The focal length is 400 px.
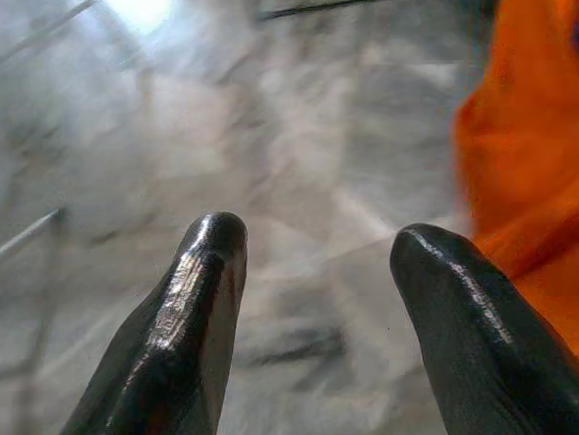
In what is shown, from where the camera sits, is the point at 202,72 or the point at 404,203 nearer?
the point at 404,203

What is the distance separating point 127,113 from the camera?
0.990m

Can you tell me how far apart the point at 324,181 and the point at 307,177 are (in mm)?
41

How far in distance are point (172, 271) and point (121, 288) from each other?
0.820 metres

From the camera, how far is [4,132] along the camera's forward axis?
3.145 feet

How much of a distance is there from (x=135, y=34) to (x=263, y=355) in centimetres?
96.1

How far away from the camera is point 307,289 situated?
2.624ft

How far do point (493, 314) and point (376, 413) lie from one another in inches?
28.03

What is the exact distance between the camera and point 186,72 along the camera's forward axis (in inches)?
42.00

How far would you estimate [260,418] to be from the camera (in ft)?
2.217

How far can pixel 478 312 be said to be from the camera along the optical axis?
0.211ft

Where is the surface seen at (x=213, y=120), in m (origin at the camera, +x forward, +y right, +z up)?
(0.985, -0.186, 0.239)

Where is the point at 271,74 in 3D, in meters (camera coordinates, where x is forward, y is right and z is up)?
(1.069, -0.047, 0.384)

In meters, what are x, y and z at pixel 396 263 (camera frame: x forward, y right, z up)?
(0.104, 0.028, -0.012)

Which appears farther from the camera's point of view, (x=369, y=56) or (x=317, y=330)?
(x=369, y=56)

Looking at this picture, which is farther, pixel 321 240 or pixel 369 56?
pixel 369 56

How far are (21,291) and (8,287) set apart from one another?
0.095 ft

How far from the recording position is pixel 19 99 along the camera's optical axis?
100.6 cm

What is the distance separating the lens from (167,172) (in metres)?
0.913

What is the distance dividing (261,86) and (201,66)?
18.3 cm

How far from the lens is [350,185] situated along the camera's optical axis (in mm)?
901
